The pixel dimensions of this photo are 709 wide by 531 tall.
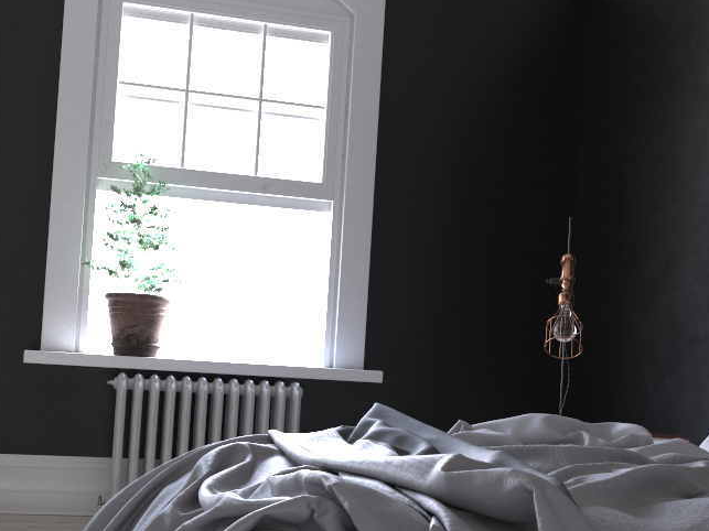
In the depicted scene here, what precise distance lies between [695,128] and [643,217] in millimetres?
608

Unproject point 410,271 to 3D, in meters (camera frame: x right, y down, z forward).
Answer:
(0.34, 0.04, 6.03)

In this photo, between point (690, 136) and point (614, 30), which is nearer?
point (690, 136)

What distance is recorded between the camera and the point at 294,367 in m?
5.49

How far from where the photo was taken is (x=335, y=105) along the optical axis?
588cm

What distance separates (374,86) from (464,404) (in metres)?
2.02

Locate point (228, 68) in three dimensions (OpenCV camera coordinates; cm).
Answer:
(-73, -114, 575)

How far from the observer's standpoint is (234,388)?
209 inches

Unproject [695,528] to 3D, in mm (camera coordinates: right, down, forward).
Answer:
(690, 533, 1969)

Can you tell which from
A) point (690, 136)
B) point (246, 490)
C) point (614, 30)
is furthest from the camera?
point (614, 30)

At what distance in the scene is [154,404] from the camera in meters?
5.18

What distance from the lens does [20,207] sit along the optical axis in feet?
17.9

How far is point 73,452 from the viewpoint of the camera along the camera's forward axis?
542 cm

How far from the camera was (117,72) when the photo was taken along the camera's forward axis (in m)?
5.56

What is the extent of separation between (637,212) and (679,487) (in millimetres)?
3417

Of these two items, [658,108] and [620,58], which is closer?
[658,108]

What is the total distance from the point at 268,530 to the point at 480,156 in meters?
4.71

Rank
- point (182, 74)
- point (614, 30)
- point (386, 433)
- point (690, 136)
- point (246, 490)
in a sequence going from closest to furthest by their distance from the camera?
point (246, 490)
point (386, 433)
point (690, 136)
point (182, 74)
point (614, 30)

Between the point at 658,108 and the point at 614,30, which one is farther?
the point at 614,30

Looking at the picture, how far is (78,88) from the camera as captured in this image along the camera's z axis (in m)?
5.46

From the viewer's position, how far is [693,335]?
5010 millimetres

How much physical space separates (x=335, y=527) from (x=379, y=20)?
15.3 ft

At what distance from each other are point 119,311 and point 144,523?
8.89ft
